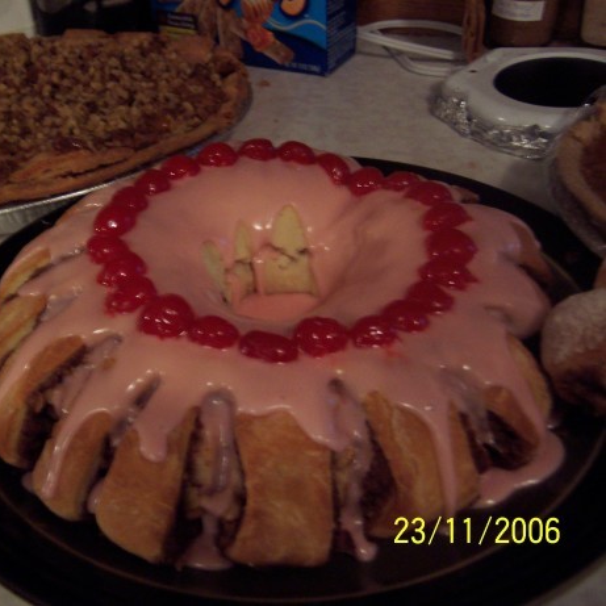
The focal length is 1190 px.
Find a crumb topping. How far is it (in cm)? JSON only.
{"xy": [24, 107], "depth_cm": 81.9}
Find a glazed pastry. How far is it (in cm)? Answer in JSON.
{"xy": [267, 356], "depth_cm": 51.8}
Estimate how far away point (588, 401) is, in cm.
53.9
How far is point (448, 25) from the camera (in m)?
0.98
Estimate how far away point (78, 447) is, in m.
0.53
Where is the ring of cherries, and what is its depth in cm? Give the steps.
Position in the image: (308, 329)
Endpoints: (90, 255), (468, 260)
Size in pixels = √((468 − 90)² + (260 − 255)²) = 378 px
Physical size ≈ 17.6 cm
Depth = focal length × physical size / size in pixels = 1190 × 17.6 / 378 = 55.4 cm
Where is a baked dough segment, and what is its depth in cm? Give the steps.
Position in the image: (283, 493)
Endpoints: (275, 412), (289, 564)
Size in pixels = √((289 − 275)² + (564 − 412)²) = 153 px
Physical size ≈ 6.5 cm
Depth = focal length × physical size / size in pixels = 1190 × 6.5 / 153 = 50.6 cm
